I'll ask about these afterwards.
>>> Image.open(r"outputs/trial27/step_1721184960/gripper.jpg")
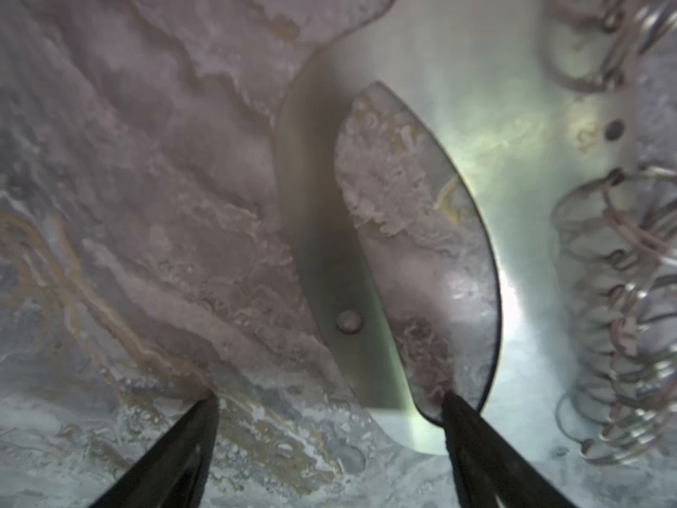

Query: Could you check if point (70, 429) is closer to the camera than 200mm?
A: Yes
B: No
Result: A
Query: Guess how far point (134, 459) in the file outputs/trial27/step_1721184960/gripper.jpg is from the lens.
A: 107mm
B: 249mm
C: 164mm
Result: A
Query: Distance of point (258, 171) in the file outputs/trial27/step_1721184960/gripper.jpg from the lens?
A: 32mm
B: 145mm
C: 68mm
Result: C
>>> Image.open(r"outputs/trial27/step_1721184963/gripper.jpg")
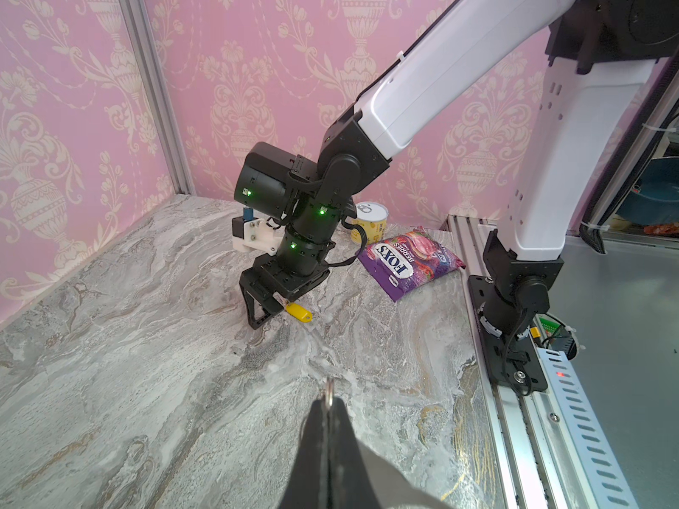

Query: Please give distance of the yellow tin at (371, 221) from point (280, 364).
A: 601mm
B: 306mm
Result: B
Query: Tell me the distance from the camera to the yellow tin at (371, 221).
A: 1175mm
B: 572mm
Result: B
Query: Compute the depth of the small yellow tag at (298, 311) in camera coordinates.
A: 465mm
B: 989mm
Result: A
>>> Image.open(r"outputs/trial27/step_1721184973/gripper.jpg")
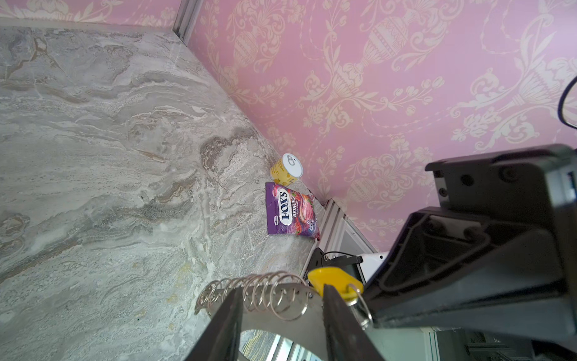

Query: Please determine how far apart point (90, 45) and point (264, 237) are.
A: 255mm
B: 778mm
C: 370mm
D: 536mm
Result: D
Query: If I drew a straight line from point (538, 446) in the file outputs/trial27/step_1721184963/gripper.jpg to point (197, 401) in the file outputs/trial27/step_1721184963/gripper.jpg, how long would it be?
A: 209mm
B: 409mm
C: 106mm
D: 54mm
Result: B
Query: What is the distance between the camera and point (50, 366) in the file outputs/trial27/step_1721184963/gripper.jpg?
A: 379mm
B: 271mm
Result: A
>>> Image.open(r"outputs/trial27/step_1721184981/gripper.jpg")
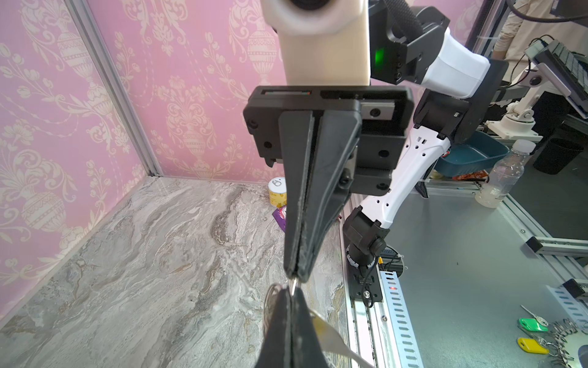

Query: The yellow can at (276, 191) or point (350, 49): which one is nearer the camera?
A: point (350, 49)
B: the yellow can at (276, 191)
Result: A
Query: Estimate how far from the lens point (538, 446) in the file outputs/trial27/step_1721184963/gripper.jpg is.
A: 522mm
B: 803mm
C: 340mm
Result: C
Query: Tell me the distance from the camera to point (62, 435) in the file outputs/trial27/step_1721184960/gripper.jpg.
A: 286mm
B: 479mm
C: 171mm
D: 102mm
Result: D
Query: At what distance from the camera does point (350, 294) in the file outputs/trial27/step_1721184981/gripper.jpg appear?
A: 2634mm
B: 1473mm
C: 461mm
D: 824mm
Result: C
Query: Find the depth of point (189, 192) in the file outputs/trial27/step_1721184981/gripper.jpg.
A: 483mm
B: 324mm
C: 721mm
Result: C
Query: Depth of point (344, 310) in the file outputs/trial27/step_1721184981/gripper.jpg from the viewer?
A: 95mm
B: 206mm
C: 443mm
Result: C
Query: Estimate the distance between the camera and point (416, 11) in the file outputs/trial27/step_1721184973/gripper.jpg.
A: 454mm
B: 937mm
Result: A
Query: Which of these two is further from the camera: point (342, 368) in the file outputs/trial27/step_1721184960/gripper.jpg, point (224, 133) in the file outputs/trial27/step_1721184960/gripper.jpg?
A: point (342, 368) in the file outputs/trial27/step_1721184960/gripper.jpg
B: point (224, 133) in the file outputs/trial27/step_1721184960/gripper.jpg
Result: A
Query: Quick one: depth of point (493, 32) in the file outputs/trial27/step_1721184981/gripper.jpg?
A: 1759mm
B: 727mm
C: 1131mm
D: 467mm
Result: D
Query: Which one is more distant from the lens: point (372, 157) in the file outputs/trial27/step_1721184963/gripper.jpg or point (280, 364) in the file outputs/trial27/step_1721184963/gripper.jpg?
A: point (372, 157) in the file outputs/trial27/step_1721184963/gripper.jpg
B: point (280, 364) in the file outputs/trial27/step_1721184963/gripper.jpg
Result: B
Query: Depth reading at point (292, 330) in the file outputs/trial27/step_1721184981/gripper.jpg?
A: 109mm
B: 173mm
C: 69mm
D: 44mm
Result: C
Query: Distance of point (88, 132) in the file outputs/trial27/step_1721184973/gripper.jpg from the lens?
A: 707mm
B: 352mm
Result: B
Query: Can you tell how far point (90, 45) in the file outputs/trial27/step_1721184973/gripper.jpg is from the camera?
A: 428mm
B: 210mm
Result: A
